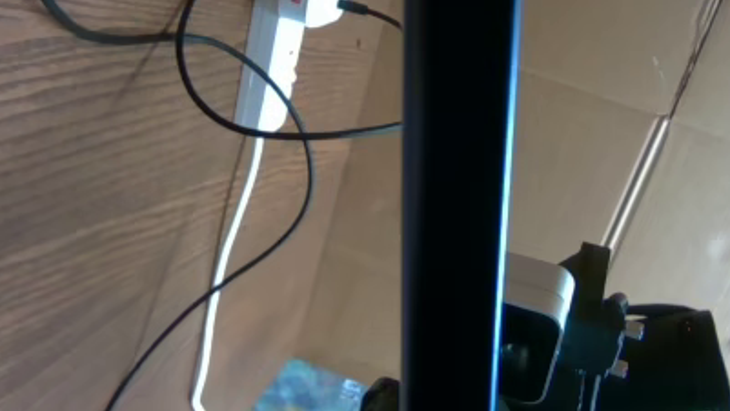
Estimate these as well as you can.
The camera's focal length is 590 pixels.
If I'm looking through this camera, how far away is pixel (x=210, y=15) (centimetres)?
42.0 cm or so.
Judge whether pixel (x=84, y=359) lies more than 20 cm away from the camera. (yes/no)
yes
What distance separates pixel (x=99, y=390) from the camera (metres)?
It's 0.448 m away.
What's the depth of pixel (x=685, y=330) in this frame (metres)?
Maybe 0.244 m.
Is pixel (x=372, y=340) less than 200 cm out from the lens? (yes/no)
yes
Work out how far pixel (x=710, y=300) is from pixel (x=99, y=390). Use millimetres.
They're about 848 mm apart.
